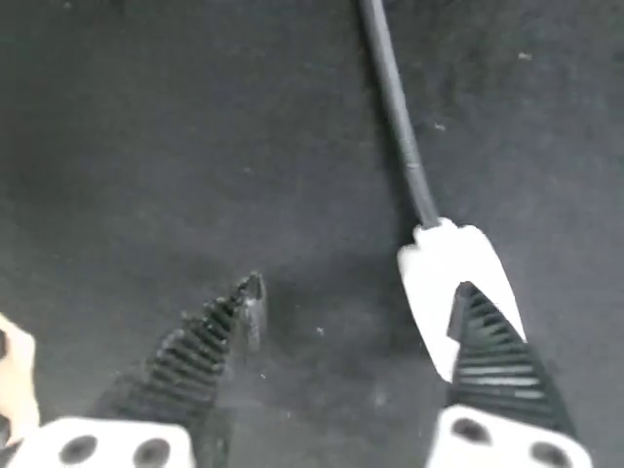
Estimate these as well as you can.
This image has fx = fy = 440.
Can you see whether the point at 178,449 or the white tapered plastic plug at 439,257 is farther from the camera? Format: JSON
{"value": "white tapered plastic plug at 439,257"}
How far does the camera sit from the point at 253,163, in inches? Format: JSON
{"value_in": 5.5}
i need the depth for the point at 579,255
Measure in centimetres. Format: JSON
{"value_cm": 15.5}
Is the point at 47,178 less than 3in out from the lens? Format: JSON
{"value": false}
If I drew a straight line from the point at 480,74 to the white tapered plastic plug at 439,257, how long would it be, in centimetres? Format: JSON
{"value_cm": 5.6}
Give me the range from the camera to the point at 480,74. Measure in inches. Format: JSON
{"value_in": 5.0}
